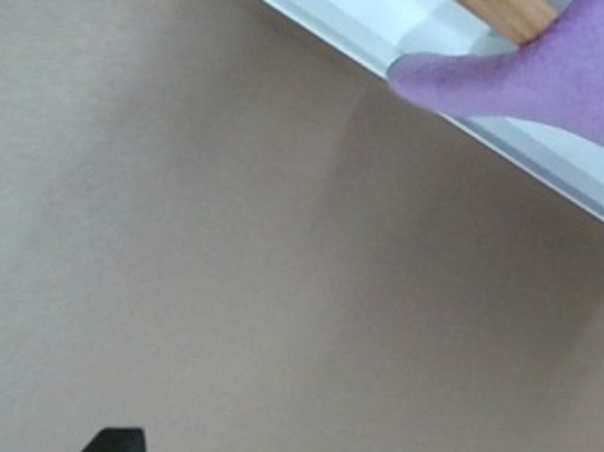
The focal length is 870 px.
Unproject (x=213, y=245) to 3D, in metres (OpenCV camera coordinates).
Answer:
(-0.036, 0.007, 0.381)

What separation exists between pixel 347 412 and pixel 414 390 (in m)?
0.03

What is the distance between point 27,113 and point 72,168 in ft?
0.09

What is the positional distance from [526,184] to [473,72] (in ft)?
0.39

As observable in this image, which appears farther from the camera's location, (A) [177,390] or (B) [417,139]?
(A) [177,390]

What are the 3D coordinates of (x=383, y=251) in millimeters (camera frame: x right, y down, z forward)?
(37, 11, 388)

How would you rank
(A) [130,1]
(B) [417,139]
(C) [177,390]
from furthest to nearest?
(C) [177,390], (B) [417,139], (A) [130,1]

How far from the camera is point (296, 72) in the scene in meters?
0.36

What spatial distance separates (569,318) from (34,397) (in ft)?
0.78

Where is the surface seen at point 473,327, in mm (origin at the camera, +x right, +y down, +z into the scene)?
(80, 47, 401)

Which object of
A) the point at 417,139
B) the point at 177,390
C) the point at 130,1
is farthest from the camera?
the point at 177,390

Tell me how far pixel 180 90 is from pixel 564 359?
0.712 feet

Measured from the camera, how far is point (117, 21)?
1.156 ft

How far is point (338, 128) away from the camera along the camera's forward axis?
14.59 inches

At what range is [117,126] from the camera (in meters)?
0.36

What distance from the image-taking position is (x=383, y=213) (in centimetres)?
38.3

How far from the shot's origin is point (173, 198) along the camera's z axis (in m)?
0.37

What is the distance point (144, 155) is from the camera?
0.37 metres

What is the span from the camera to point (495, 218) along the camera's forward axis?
1.271 feet

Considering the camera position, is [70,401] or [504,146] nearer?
[504,146]

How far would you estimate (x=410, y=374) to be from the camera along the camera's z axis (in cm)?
40.6

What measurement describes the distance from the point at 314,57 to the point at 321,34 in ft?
0.04

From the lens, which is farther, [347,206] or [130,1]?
[347,206]
